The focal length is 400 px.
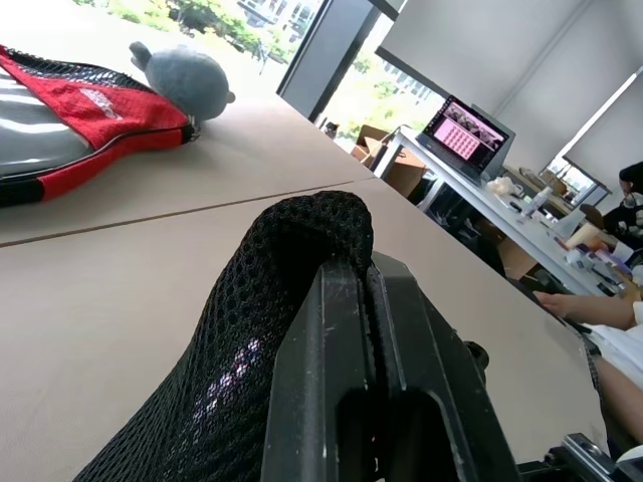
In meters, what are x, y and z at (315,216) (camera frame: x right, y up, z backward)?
(-0.001, 0.006, -0.096)

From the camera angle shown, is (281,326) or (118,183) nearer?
(281,326)

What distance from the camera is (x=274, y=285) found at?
0.100 m

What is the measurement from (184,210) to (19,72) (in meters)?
0.142

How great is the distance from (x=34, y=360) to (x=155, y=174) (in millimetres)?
174

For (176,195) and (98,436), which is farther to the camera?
(176,195)

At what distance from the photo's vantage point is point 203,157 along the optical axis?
0.355 meters

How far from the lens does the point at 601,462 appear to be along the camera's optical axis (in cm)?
19.2

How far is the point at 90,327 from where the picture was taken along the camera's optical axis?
0.176 m

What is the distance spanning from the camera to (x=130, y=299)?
20.0 cm

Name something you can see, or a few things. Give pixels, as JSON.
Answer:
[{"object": "laptop", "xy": [468, 131]}]

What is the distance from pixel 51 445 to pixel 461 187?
104.5cm

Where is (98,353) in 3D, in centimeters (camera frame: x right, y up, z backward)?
(-9.5, -4.8, -16.9)

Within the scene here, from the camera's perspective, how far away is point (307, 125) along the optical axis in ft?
2.063

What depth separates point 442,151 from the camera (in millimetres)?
1091

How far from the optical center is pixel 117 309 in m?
0.191

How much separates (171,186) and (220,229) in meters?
0.050

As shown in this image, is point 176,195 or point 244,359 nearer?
point 244,359
